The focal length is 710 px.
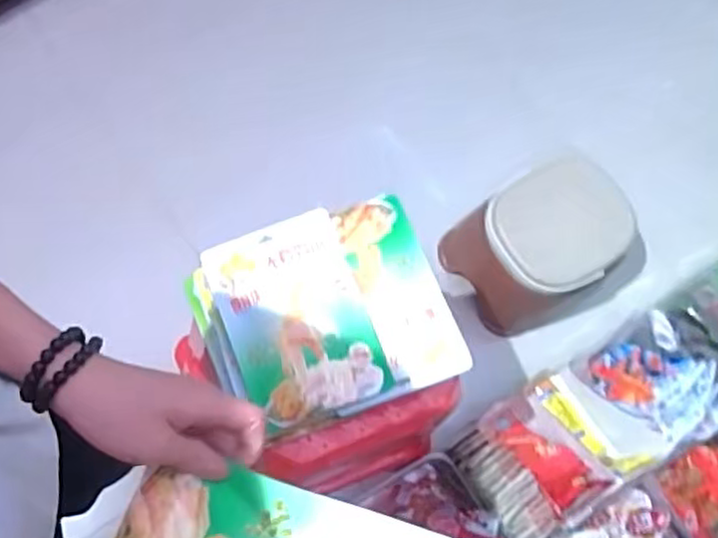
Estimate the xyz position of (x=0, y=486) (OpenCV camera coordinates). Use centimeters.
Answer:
(-24.5, 14.9, 44.0)

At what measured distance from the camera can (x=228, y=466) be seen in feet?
1.406

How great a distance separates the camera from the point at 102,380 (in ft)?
1.277

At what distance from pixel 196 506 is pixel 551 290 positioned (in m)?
1.079

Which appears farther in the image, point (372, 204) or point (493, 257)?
point (493, 257)

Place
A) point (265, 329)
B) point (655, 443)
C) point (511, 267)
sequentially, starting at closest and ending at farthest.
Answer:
point (265, 329) → point (655, 443) → point (511, 267)

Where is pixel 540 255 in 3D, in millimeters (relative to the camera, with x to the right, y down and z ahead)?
(325, -14, 1413)

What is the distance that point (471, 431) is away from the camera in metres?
1.225

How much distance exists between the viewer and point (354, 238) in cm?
91.1

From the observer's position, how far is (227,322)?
2.792ft

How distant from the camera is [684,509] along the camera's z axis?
1.234m

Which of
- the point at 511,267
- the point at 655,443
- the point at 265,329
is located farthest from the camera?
the point at 511,267

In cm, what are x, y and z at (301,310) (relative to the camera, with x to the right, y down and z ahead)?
(-7.4, 5.4, 87.8)

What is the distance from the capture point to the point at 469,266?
1535 millimetres

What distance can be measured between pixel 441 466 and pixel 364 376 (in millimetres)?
440

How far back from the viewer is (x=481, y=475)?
118.1 centimetres

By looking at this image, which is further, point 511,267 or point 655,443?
point 511,267

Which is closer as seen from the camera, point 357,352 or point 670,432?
point 357,352

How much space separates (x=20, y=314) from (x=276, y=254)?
514mm

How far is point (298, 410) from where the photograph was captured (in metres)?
0.832

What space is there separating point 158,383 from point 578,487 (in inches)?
38.10

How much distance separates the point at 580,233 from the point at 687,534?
0.545m

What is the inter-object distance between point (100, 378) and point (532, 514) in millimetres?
951
